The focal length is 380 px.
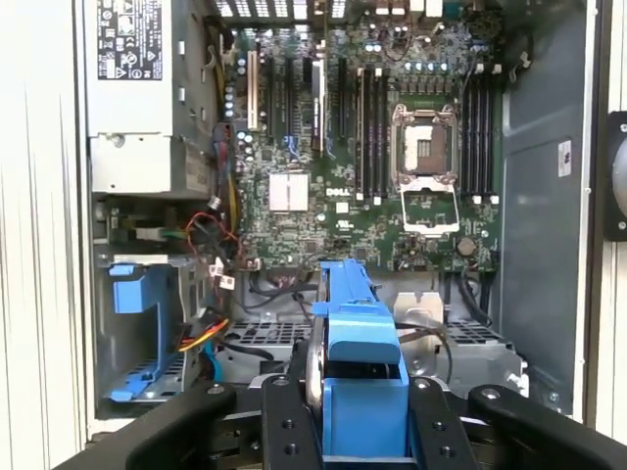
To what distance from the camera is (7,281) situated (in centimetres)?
47.2

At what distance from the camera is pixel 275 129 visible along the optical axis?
1.450 feet

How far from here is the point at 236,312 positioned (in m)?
0.461

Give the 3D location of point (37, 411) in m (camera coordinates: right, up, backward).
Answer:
(-0.346, -0.218, -0.474)

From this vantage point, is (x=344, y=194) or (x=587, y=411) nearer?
(x=587, y=411)

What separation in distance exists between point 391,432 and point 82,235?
0.296m

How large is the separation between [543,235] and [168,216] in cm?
37.7

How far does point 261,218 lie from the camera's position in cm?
44.8

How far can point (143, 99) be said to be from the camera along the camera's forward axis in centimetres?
29.6

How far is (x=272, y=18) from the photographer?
0.426 meters

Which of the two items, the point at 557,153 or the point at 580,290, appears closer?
the point at 580,290

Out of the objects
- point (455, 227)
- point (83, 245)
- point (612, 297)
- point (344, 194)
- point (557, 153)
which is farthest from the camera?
point (612, 297)

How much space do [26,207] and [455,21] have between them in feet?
1.824

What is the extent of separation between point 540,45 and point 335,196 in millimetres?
255

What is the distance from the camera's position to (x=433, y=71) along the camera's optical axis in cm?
44.1

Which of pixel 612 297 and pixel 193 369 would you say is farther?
pixel 612 297

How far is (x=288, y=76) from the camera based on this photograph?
1.432ft

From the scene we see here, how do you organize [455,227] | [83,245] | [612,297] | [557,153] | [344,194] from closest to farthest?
[83,245] < [557,153] < [455,227] < [344,194] < [612,297]

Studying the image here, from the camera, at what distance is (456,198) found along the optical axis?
451 mm

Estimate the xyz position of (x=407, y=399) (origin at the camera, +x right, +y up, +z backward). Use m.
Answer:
(0.022, -0.039, -0.093)

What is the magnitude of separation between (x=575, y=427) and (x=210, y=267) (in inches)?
13.76

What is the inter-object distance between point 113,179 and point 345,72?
27.4cm

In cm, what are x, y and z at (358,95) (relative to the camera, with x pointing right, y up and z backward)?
(4.9, 16.2, -43.6)
